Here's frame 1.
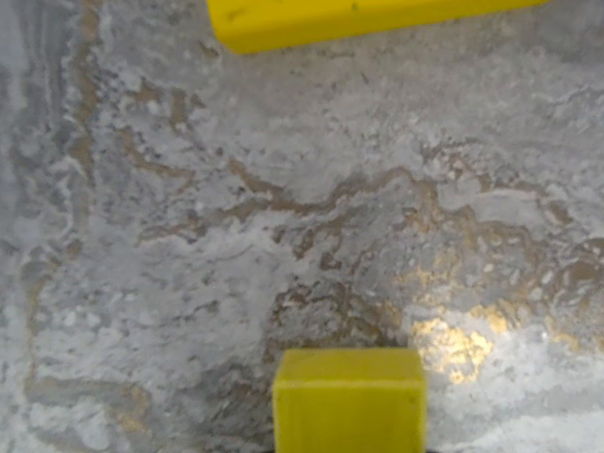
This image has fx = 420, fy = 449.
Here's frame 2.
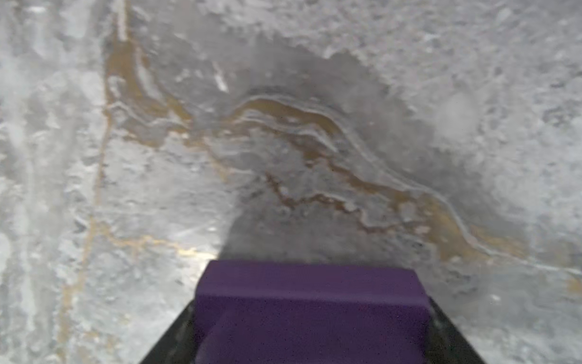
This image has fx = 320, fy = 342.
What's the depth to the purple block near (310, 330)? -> 8.7 cm
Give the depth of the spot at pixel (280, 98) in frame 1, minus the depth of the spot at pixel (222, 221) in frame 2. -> -2.5 cm
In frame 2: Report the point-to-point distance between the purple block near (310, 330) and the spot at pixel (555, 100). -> 9.0 cm
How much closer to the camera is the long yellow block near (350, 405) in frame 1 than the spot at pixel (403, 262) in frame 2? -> 2.9 cm
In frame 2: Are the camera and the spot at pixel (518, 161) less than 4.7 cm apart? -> no
